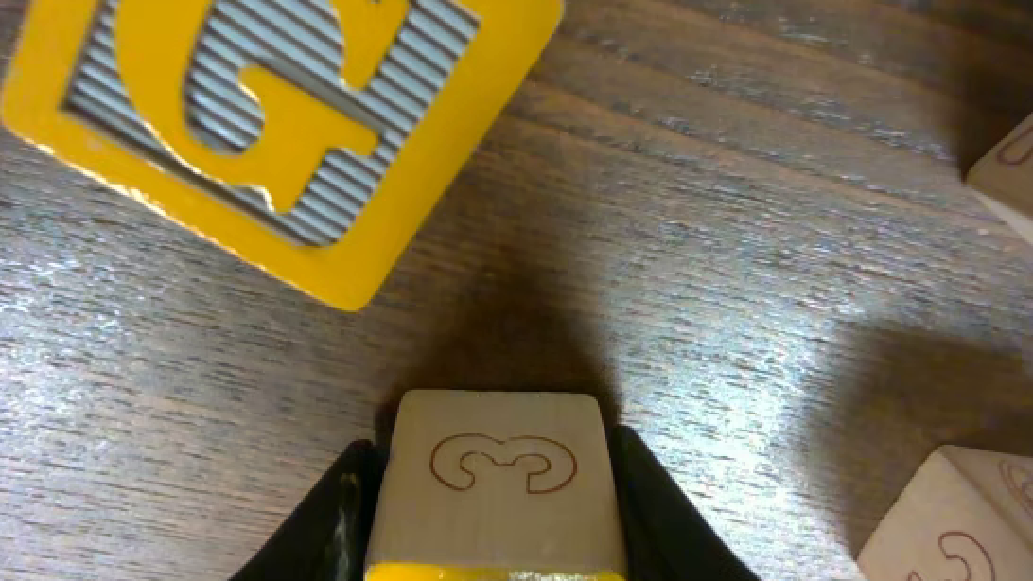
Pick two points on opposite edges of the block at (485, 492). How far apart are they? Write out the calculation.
Physical size ≈ 2.9 cm
Endpoints: (381, 492), (613, 492)
Size in the image = 613 - 381 = 232 px
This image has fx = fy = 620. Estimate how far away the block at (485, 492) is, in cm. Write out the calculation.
Distance = focal length * physical size / size in the image = 620 * 2.9 / 232 = 7.8 cm
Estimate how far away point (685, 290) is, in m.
0.085
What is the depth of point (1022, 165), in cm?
7.1
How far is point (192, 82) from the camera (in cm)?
4.3
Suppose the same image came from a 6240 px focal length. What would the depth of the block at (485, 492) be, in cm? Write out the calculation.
Distance = focal length * physical size / size in the image = 6240 * 2.9 / 232 = 78.0 cm
